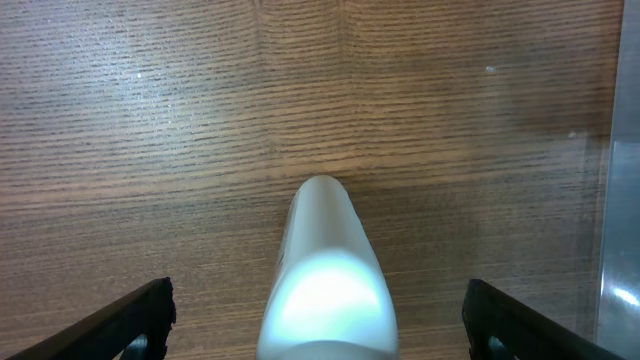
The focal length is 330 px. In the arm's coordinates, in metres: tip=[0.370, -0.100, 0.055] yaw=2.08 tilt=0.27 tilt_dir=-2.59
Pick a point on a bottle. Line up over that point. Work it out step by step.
Bottle: at (325, 270)
Spot straight below the gripper: (319, 225)
Offset right in the image ≈ 0.002 m
Offset up in the image ≈ 0.020 m (measured in the arm's xy plane; from this camera angle, the point appears below the landing spot)
Image right, in the arm's axes = (cos(yaw), sin(yaw)) = (cos(2.08), sin(2.08)) = (-0.487, 0.873)
Image up, in the arm's axes = (-sin(yaw), cos(yaw)) = (-0.873, -0.487)
Move = offset right * image right + offset up * image up = 0.002 * (-0.487, 0.873) + 0.020 * (-0.873, -0.487) = (-0.018, -0.008) m
Target = tip + move = (0.370, -0.100) + (-0.018, -0.008) = (0.352, -0.108) m
Distance to move = sqrt((-0.018)^2 + (-0.008)^2) = 0.01970 m
Lined up to begin with (within 0.02 m)? 0.01970 < 0.02, so yes
